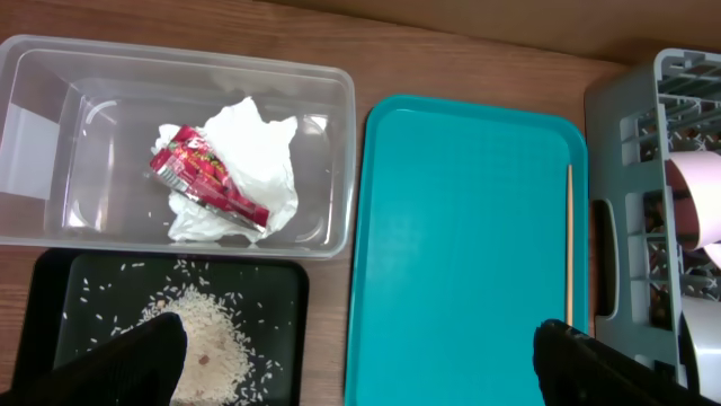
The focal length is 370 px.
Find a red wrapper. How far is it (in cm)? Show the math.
Location: (204, 182)
Opposite edges: (168, 145), (250, 227)
Size in the image = sqrt((250 - 168)^2 + (227 - 145)^2) = 116 px
True size: about 11.8 cm
Distance = focal length * true size / size in the image = 370 * 11.8 / 116 = 37.6 cm
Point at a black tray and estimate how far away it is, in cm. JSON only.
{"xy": [56, 294], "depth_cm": 38.2}
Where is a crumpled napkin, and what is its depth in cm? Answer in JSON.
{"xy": [254, 159], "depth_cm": 42.0}
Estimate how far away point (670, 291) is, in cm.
39.1
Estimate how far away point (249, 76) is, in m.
0.37
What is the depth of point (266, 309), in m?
0.42
